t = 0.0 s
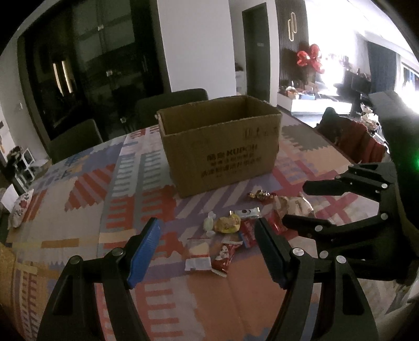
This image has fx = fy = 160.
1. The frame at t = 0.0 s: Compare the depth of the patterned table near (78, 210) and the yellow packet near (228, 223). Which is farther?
The patterned table.
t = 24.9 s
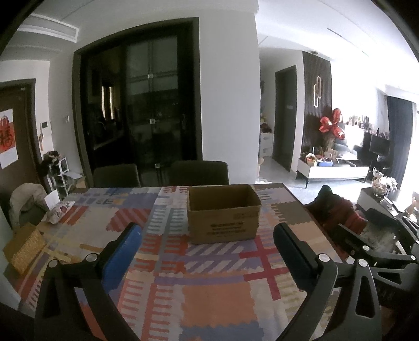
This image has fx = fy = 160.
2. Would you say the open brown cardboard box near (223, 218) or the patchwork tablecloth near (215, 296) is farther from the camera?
The open brown cardboard box.
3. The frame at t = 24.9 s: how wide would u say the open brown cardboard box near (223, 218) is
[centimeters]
22.3 cm.
